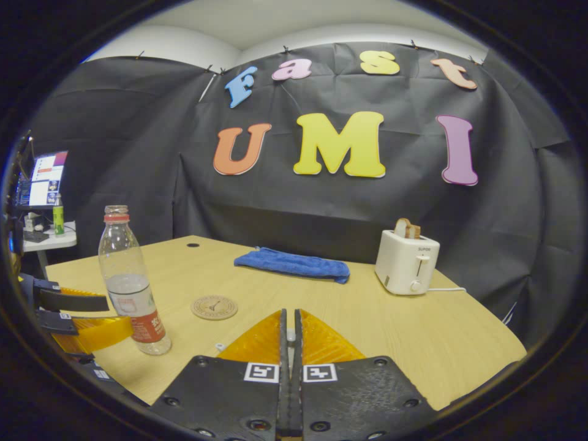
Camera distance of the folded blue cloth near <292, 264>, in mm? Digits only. 579
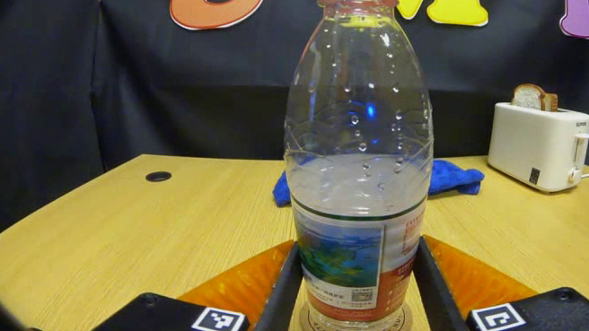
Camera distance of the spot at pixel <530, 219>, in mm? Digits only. 274
